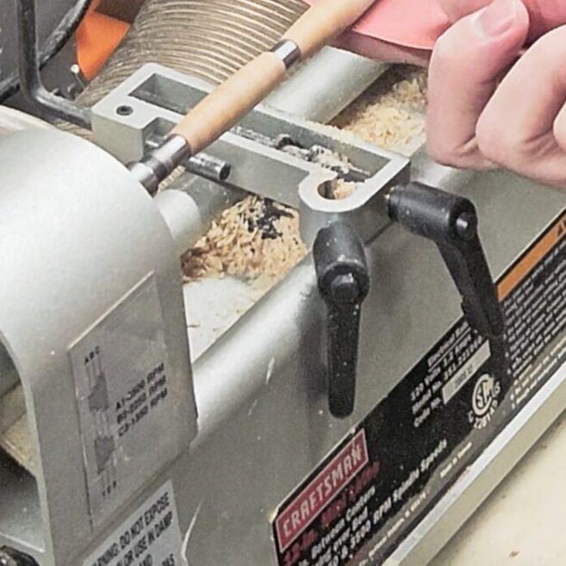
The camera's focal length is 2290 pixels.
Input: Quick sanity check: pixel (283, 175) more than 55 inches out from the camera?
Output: No.
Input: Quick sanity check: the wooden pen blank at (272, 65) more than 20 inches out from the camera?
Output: Yes.
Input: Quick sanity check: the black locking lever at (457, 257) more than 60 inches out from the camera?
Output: No.
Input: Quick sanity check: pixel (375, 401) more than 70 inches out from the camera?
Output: No.
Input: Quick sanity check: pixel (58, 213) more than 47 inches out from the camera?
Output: No.
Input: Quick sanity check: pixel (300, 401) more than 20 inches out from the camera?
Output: Yes.
